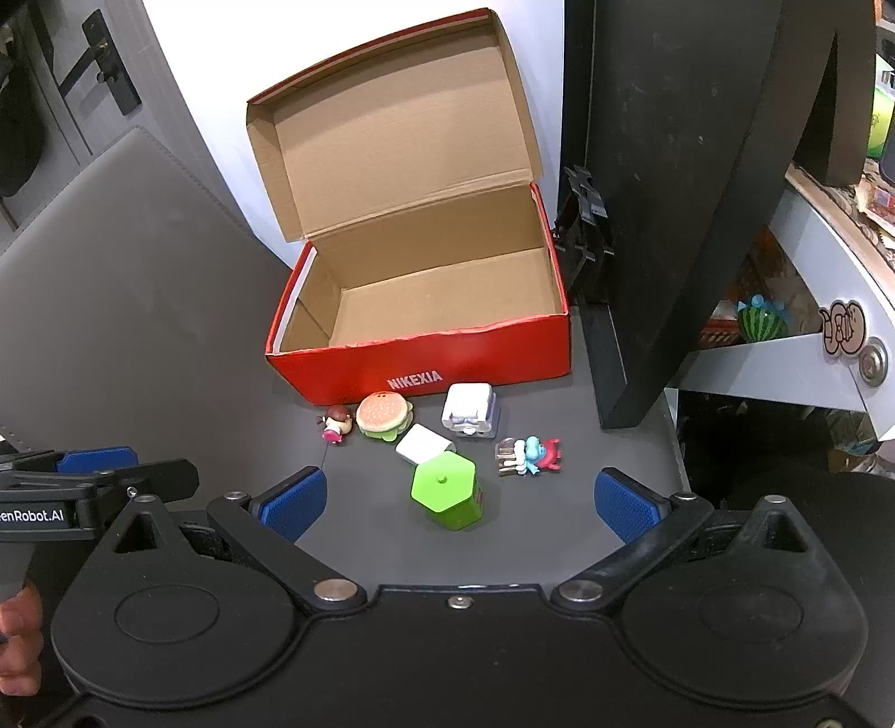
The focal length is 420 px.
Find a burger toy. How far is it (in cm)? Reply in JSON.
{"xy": [384, 415], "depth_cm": 41.0}
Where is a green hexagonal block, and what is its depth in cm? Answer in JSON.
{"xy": [446, 489], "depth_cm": 32.1}
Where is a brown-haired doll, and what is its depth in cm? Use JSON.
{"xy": [337, 418], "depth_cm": 43.1}
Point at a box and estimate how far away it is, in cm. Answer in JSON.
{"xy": [396, 155], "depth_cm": 43.5}
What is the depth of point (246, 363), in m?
0.465
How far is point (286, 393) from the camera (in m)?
0.493
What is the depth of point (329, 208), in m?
0.479
